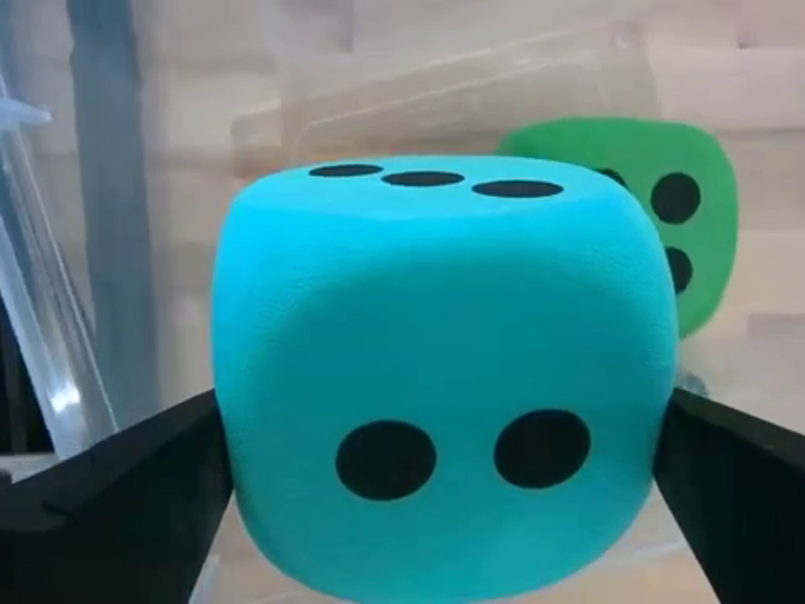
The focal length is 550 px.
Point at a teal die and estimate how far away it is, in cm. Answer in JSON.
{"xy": [445, 324], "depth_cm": 7.9}
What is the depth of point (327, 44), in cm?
25.4
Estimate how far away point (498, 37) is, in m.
0.255
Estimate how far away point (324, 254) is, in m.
0.076
